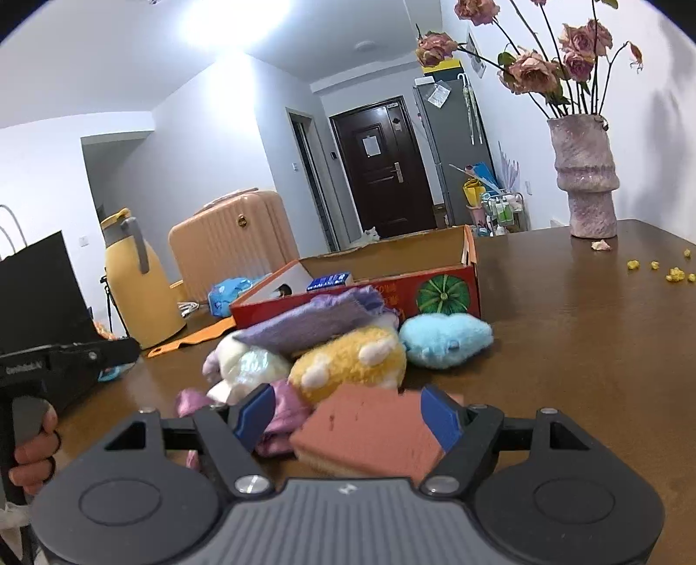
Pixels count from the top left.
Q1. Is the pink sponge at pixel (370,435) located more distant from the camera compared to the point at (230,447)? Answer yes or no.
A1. Yes

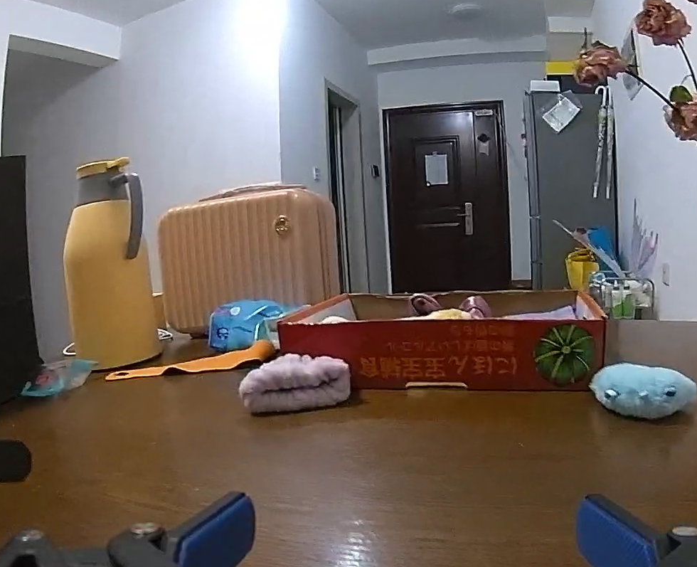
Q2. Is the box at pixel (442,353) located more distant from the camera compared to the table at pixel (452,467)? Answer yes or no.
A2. Yes

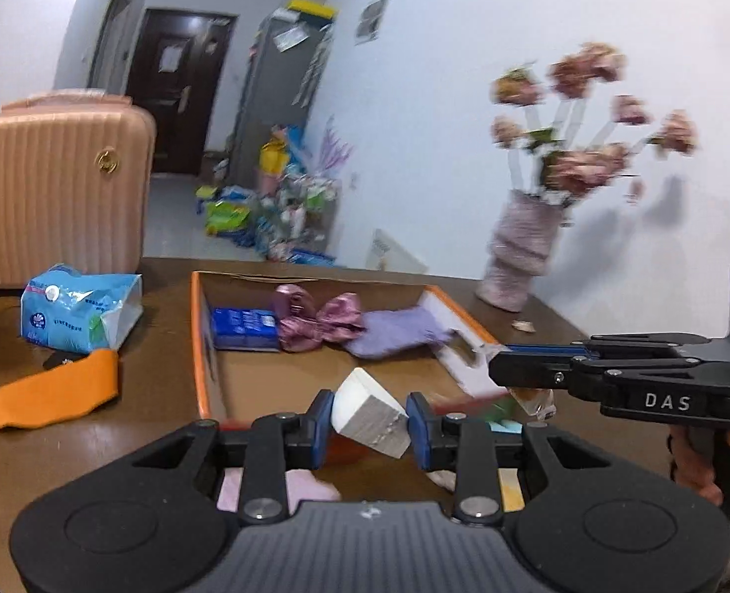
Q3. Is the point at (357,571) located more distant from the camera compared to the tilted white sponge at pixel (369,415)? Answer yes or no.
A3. No

